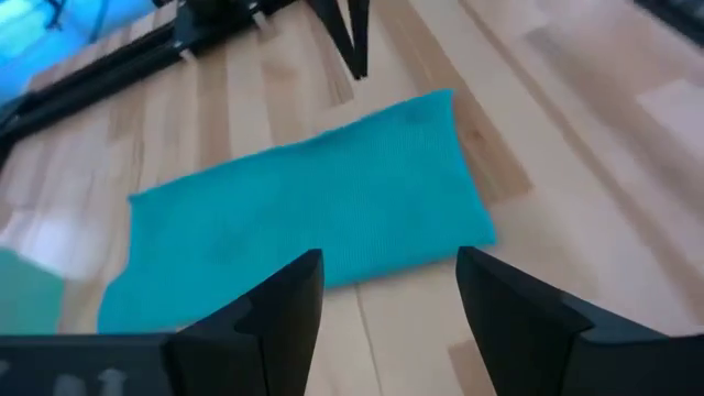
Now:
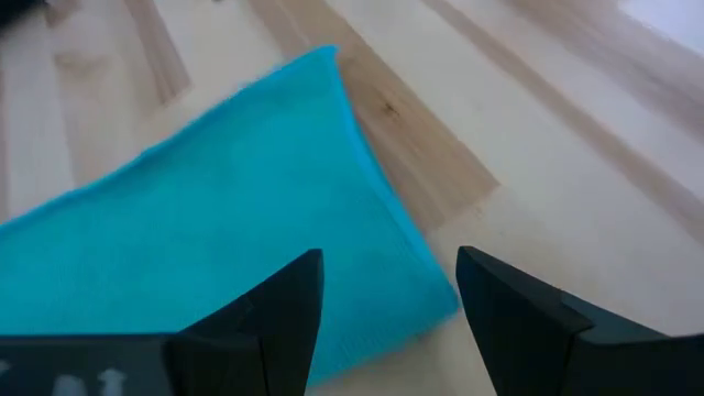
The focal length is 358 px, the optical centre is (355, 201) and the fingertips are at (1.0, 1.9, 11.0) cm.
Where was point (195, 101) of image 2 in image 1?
[355, 109]
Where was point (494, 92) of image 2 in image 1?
[544, 136]
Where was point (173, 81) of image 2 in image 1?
[342, 94]
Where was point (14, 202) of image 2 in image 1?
[235, 148]
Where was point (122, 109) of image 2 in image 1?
[306, 105]
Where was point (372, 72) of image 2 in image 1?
[471, 110]
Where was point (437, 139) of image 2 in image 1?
[503, 157]
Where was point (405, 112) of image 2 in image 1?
[487, 139]
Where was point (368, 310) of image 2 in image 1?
[444, 240]
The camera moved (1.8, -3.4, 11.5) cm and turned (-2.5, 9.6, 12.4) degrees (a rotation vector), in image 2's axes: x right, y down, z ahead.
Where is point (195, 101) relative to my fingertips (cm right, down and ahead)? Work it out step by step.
In image 1: (355, 109)
Lens distortion: small
Without the rotation = (355, 109) rotated by (2.5, -9.6, -12.4) degrees = (272, 99)
Disparity in x = 272 - 195 = 77 px
Pixels from centre = 272 - 355 = -83 px
Depth = (focal length · move right - pixels from centre · move ahead) / disparity = (358 · 1.8 - (-83) · 11.5) / 77 = (644.4 - (-954.5)) / 77 = 1598.9 / 77 = 20.8 cm
Right of the camera = (x - centre x) · depth / focal length = (195 - 355) · 20.8 / 358 = -9.3 cm
Down from the camera = (y - centre y) · depth / focal length = (101 - 201) · 20.8 / 358 = -5.8 cm
From the fingertips = (right, down, depth) - fingertips = (-9.3, -5.8, 20.8) - (1.0, 1.9, 11.0) = (-10.3, -7.7, 9.8) cm
If I closed now, would that point be between the fingertips? no
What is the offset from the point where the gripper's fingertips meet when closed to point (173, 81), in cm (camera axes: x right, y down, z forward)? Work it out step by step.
In image 1: (342, 94)
Lens distortion: small
Without the rotation = (342, 94) rotated by (2.5, -9.6, -12.4) degrees = (255, 86)
Disparity in x = 255 - 173 = 82 px
Pixels from centre = 255 - 355 = -100 px
Depth = (focal length · move right - pixels from centre · move ahead) / disparity = (358 · 1.8 - (-100) · 11.5) / 82 = (644.4 - (-1150)) / 82 = 1794.4 / 82 = 21.9 cm
Right of the camera ≈ -11.3 cm
Down from the camera ≈ -7.4 cm
From the fingertips = (right, down, depth) - fingertips = (-11.3, -7.4, 21.9) - (1.0, 1.9, 11.0) = (-12.3, -9.3, 10.9) cm
If I closed now, would that point be between the fingertips? no
